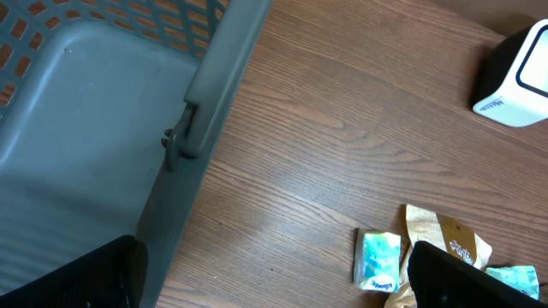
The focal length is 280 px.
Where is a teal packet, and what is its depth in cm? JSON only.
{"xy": [378, 245], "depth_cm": 35.4}
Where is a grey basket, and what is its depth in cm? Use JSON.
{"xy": [121, 71], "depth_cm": 34.9}
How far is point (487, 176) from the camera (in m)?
0.42
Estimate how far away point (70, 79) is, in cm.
34.0
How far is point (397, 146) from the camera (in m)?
0.41
